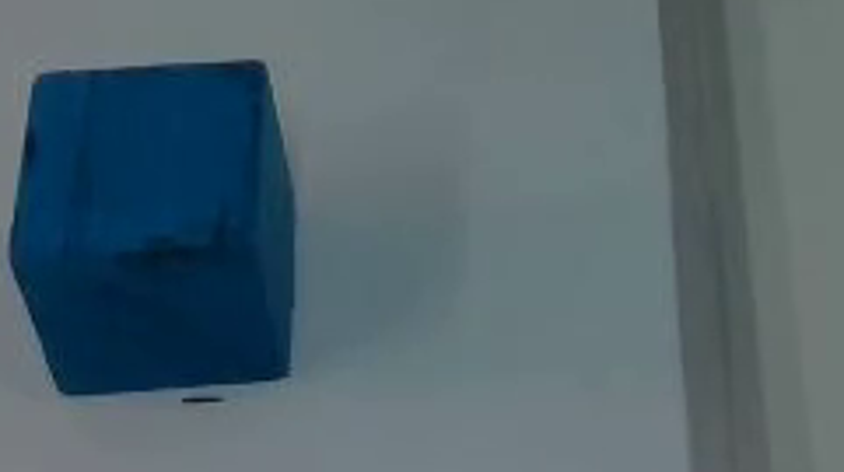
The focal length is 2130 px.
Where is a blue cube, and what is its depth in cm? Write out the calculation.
Position in the image: (159, 225)
Opposite edges: (143, 69), (158, 390)
Size in pixels = sqrt((158 - 143)^2 + (390 - 69)^2) = 321 px
Real size: about 6.7 cm
Depth = focal length * real size / size in pixels = 2130 * 6.7 / 321 = 44.5 cm
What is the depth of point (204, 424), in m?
0.45
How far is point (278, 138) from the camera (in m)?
0.46
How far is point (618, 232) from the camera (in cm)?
48.0
